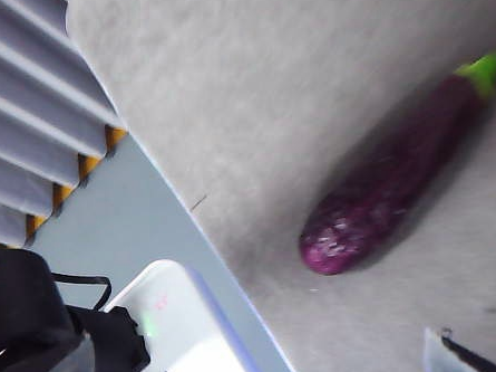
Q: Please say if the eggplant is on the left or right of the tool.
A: Right
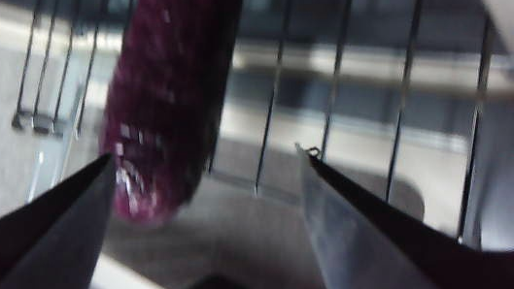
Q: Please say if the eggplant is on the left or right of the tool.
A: Left
